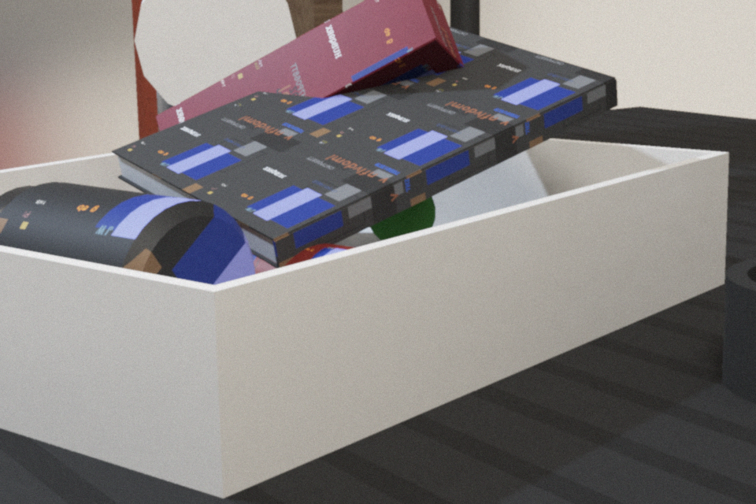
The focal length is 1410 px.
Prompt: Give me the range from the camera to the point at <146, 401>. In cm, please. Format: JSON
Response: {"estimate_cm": 51.6}

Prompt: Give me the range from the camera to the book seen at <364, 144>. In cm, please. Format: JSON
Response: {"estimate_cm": 71.2}

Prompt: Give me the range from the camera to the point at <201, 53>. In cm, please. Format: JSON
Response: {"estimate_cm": 97.2}

